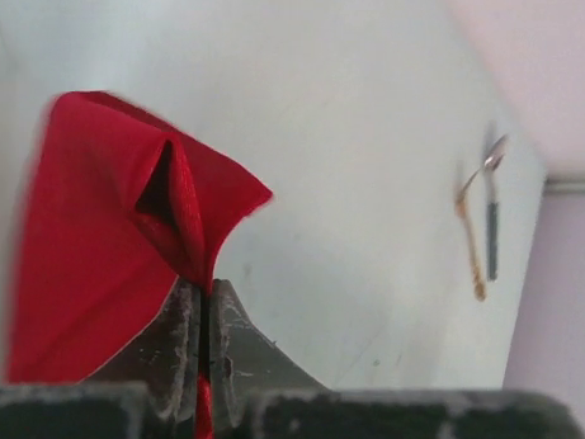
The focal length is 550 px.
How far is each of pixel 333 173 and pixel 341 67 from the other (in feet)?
0.352

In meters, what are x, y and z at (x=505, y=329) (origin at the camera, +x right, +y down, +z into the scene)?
(0.327, 0.172, 0.900)

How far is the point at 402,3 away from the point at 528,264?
564 millimetres

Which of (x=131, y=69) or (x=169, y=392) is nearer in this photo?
(x=169, y=392)

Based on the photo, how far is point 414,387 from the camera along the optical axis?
69.6 cm

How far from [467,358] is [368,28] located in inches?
18.75

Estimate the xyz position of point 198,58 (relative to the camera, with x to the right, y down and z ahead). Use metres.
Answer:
(-0.075, -0.127, 0.425)

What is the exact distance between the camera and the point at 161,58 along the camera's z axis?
39.9 centimetres

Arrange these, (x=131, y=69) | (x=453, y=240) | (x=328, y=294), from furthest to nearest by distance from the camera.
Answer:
(x=453, y=240)
(x=328, y=294)
(x=131, y=69)

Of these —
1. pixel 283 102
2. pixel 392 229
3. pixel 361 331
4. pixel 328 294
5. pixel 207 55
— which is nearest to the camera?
pixel 207 55

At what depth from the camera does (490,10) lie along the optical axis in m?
0.713

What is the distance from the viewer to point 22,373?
308 millimetres

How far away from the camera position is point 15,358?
1.027 feet

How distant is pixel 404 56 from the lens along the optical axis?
0.651 metres

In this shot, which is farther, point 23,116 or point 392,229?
point 392,229

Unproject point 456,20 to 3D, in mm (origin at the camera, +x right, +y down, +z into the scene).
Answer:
(208, -257, 742)

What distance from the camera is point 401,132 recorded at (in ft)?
2.144

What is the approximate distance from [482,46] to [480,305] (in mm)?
361

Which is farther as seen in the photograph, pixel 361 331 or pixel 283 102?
pixel 361 331

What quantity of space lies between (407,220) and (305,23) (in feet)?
0.879

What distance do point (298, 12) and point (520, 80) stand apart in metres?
0.438

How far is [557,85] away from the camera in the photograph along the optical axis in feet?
2.655

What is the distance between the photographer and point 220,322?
10.6cm
